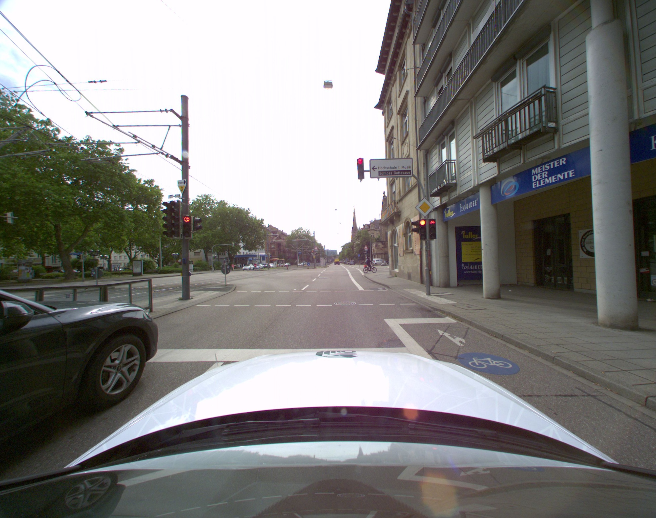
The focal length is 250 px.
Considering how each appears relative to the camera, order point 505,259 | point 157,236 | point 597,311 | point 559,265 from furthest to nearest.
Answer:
point 157,236 → point 505,259 → point 559,265 → point 597,311

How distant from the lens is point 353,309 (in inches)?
291

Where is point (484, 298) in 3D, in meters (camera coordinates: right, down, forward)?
(5.21, 1.38, 8.43)

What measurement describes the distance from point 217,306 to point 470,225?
38.9 ft

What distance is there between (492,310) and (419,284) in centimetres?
686

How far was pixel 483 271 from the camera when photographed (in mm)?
8525

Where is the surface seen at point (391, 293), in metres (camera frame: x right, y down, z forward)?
(2.60, 1.55, 10.79)

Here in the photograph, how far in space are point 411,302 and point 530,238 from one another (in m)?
7.35

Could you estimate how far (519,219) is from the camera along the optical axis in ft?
38.9

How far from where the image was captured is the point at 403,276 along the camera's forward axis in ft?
57.6

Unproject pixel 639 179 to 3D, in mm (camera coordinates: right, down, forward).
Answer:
(8931, -2246, 7151)

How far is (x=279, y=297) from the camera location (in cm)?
991

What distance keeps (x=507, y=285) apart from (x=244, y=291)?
12.5 metres

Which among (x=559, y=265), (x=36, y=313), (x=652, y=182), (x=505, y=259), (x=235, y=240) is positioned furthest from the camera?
(x=235, y=240)

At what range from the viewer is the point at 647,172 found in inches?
274

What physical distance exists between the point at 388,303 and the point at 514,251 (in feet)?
27.0

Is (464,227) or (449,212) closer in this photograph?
(449,212)

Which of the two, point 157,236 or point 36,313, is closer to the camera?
point 36,313

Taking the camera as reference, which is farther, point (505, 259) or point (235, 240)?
point (235, 240)

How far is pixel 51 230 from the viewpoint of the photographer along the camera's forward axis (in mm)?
35236

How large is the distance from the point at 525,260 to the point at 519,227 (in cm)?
162

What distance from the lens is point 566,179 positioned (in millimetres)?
5881

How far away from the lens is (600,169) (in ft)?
15.6
